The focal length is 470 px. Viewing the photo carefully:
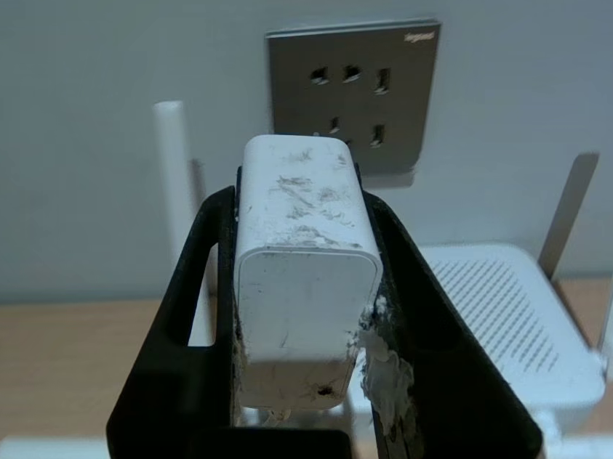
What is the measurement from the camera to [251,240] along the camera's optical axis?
8.8 cm

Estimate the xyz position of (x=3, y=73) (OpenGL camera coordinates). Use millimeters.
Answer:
(-166, 86, -241)

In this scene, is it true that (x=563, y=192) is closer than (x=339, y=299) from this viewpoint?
No

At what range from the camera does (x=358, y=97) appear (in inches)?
9.80

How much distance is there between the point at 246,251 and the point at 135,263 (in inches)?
10.45

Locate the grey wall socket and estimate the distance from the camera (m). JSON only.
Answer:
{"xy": [353, 95], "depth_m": 0.248}

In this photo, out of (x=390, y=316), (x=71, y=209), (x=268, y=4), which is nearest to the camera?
(x=390, y=316)

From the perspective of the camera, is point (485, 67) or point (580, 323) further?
point (580, 323)

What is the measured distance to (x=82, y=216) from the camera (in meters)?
0.298

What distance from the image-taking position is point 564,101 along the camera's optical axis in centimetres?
27.1

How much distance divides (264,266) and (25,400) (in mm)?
305

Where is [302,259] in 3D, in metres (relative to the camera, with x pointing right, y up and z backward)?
(-0.001, -0.006, -0.088)

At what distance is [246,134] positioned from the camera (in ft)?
0.879

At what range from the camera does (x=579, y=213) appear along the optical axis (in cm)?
32.5

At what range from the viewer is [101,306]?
1.143ft

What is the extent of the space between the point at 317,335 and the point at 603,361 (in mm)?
246

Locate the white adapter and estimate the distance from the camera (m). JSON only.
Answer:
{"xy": [302, 263], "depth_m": 0.088}

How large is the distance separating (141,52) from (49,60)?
0.168ft

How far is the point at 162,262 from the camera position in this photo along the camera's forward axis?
32.8cm
